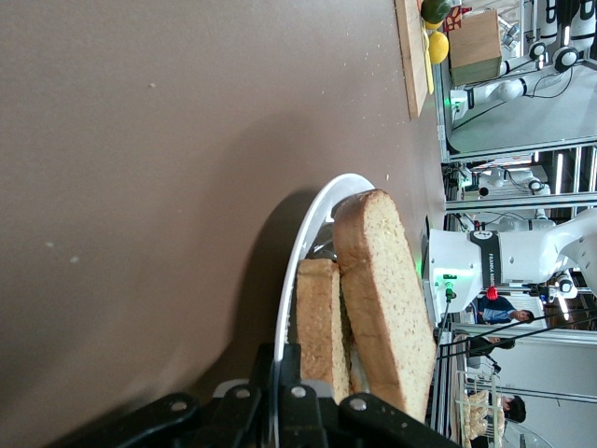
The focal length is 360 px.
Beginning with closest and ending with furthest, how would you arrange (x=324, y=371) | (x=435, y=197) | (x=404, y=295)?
(x=324, y=371), (x=404, y=295), (x=435, y=197)

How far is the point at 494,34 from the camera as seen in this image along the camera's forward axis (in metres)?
2.463

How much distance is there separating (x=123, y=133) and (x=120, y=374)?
7.6 centimetres

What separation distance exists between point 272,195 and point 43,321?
0.419 feet

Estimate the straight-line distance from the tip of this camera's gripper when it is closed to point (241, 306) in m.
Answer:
0.032

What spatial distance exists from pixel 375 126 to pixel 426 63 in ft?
1.772

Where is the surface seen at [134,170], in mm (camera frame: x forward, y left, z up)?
(120, 56, 19)

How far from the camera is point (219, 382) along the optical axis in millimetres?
153

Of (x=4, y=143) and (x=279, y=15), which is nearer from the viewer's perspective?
(x=4, y=143)

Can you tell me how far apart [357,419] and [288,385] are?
0.030 m

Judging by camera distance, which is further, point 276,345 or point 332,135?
point 332,135

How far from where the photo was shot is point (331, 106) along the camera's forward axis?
29.6cm

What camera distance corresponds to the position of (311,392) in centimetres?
11.8

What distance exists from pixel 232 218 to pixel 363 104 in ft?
0.901

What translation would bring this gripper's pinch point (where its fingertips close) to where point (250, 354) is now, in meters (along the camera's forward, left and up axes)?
(0.009, 0.014, 0.002)

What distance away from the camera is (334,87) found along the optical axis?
0.306 metres

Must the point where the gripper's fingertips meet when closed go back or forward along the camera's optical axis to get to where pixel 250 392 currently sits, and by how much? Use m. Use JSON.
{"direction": "back", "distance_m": 0.047}

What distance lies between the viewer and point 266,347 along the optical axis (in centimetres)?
15.4

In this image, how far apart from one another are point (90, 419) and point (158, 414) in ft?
0.060

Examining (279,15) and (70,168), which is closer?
(70,168)

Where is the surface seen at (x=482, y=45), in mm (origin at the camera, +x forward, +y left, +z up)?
(2487, -1258, 1271)

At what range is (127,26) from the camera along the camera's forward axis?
0.393 feet

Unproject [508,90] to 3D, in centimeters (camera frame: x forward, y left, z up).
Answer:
(220.1, -127.3, 84.9)

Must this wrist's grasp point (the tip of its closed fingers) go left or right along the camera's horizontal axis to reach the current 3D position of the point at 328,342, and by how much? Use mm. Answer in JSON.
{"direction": "right", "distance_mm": 23}

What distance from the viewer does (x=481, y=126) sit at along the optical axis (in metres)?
2.329

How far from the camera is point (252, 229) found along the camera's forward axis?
181mm

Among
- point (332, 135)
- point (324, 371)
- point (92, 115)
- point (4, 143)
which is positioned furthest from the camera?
point (332, 135)
